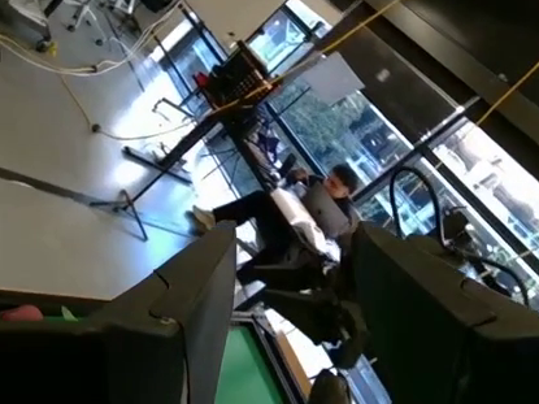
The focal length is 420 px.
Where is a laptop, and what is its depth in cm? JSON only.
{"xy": [329, 216], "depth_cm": 244.0}
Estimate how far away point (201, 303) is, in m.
0.07
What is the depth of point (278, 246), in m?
2.60
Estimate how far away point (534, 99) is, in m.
2.98
